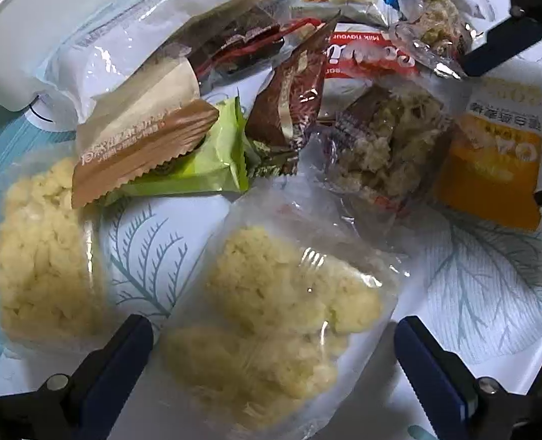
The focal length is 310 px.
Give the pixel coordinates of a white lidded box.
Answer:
[36,20]

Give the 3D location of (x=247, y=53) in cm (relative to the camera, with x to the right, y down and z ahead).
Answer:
(-1.1, -7.9, 13.0)

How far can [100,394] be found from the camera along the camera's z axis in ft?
0.199

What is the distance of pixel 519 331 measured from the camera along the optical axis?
0.089 m

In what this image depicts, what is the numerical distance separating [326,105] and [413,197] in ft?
0.164

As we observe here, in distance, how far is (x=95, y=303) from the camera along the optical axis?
10.8cm

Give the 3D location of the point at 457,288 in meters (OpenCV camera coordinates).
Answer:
(0.070, 0.025, 0.099)

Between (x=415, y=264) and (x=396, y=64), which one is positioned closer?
(x=415, y=264)

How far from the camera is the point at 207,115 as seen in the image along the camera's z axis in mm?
107

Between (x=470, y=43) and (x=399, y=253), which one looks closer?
(x=399, y=253)

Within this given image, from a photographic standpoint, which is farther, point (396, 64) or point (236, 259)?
point (396, 64)

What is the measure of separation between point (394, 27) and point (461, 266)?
0.124 meters

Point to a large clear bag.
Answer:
(182, 5)

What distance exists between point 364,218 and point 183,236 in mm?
66

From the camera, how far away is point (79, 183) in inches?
4.21

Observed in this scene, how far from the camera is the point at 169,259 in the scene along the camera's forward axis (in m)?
0.111

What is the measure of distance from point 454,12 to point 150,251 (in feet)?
0.690

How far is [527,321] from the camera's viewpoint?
0.089 meters

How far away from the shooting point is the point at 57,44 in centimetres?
15.8

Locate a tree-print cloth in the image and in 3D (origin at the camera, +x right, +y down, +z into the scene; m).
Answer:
[152, 255], at (-0.045, 0.013, 0.112)
